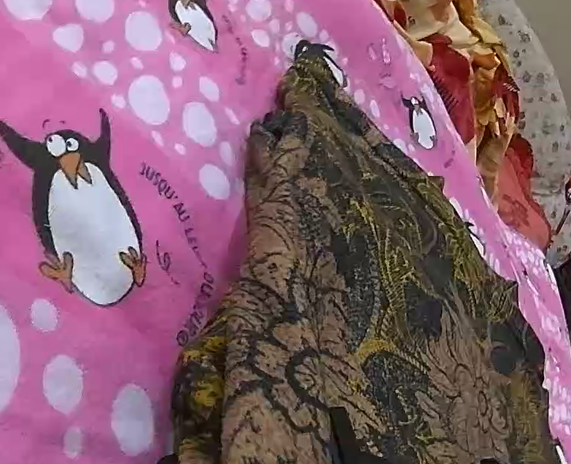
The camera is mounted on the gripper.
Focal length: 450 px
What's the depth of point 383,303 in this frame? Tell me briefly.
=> It's 182 mm away.
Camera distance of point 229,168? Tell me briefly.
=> Around 170 mm.
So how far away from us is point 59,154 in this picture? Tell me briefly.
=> 107 mm or so.
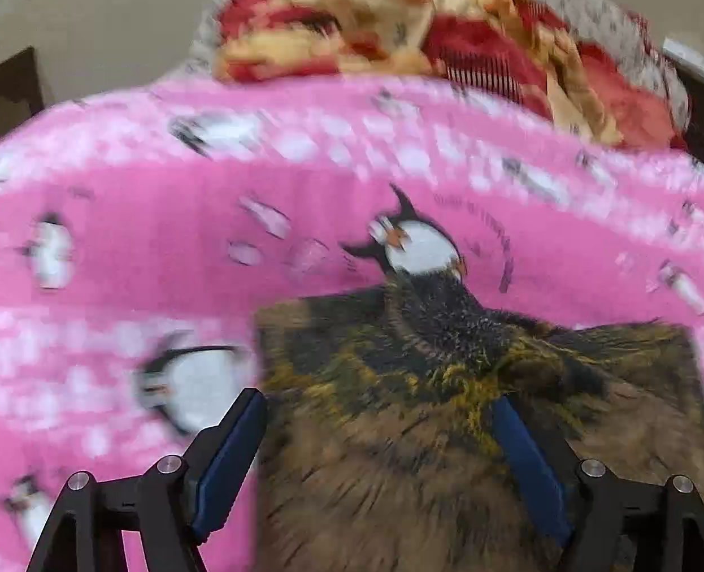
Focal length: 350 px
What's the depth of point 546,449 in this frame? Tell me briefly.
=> It's 73 mm away.
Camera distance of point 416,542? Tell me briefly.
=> Around 79 mm.
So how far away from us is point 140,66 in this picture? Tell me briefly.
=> 812 mm or so.
